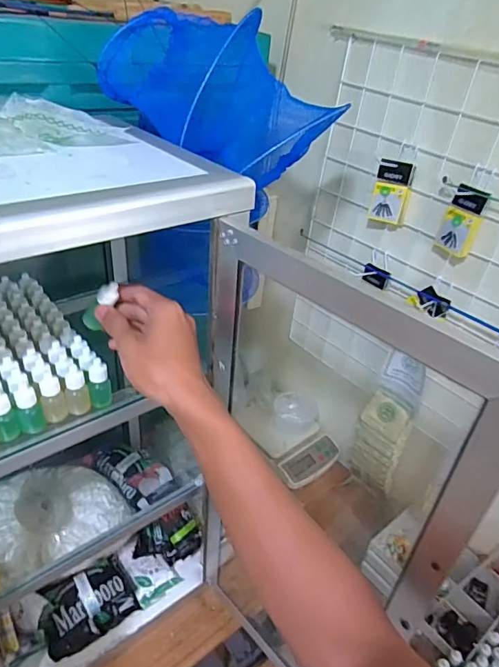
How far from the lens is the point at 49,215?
0.35 meters

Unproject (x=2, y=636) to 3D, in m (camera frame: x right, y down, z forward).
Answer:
(-0.328, 0.402, 0.626)

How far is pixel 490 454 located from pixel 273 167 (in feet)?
1.94

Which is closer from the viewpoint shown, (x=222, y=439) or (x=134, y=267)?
(x=222, y=439)

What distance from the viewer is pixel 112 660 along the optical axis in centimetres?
68.7

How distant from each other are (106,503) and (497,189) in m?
0.74

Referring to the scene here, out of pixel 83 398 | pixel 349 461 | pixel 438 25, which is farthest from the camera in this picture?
pixel 349 461

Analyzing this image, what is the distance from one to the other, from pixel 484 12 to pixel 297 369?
0.70 m

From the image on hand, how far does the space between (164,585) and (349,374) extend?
0.51m

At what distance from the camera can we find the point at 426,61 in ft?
2.14

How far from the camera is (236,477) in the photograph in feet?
1.33

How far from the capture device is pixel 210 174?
434 mm

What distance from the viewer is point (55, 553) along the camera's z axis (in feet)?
2.26

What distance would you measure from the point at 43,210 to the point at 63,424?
0.23 m

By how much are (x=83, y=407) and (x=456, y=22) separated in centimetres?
66.3

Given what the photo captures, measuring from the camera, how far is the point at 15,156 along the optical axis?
0.43 meters

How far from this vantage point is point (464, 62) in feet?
2.02

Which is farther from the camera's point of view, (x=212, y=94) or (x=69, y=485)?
(x=69, y=485)

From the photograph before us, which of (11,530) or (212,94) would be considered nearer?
(212,94)

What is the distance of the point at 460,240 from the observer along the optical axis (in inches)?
26.42

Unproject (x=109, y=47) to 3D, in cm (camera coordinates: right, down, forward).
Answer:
(-15.2, -30.9, 50.9)

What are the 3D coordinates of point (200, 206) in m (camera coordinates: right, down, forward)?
(-0.043, -0.112, 0.415)

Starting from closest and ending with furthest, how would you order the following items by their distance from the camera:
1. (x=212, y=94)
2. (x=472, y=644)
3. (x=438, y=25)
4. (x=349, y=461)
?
(x=212, y=94) < (x=438, y=25) < (x=472, y=644) < (x=349, y=461)
